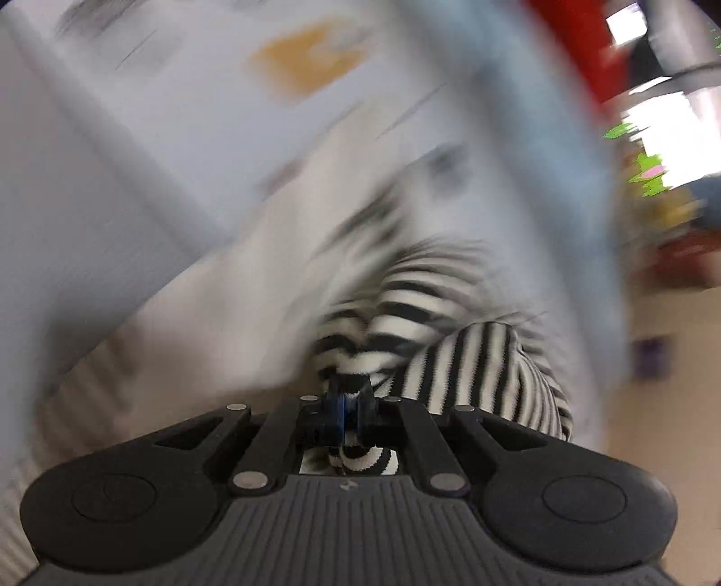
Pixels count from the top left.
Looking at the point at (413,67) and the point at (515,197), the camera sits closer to the point at (413,67).
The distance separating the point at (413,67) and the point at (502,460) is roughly 37.9 centimeters.
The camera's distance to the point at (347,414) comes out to 11.0 centimeters.
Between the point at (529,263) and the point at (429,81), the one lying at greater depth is the point at (529,263).
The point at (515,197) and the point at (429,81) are 19.6 centimeters apart.
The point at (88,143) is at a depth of 12.5 centimeters.
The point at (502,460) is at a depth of 6.3 centimeters.
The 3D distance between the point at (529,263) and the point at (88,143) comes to 48.2 centimeters.
